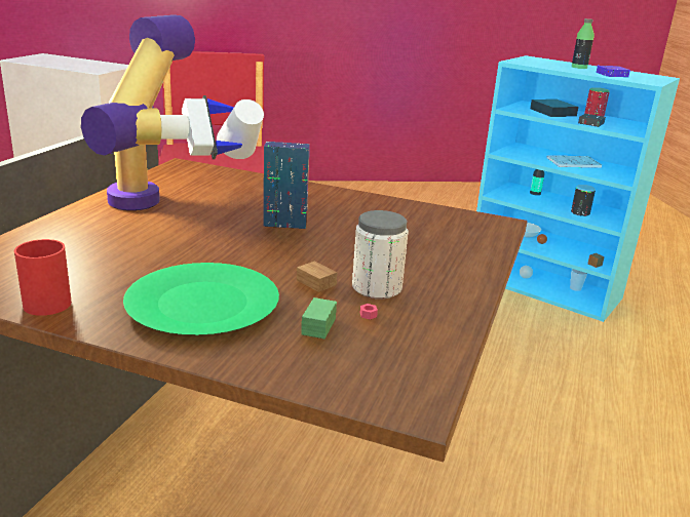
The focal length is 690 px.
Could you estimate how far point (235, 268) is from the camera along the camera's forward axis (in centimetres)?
122.3

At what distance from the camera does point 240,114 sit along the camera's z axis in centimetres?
127.0

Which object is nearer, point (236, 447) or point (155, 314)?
point (155, 314)

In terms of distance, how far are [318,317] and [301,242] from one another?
361 mm

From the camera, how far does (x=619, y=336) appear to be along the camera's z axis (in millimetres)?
2600

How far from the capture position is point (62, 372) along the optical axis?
167.7 cm

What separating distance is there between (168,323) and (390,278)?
0.371 metres

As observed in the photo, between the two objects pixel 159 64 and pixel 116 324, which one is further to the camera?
pixel 159 64

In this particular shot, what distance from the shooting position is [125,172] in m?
1.467

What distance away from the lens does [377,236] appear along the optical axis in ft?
3.708

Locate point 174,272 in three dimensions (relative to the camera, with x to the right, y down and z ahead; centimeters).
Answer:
(-29.9, 2.4, 119.8)

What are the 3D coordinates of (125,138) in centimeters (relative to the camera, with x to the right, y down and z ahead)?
(-38.2, -20.8, 119.4)

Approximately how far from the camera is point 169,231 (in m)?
1.394

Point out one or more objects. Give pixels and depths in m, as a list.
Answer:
- mug [43, 276]: 1.040 m
- box [285, 185]: 1.407 m
- plate [200, 299]: 1.135 m
- block [316, 276]: 1.188 m

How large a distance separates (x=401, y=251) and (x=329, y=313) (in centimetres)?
18.2

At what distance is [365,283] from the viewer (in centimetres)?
117.0

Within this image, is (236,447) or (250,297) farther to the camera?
(236,447)

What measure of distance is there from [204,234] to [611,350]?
1.726 m
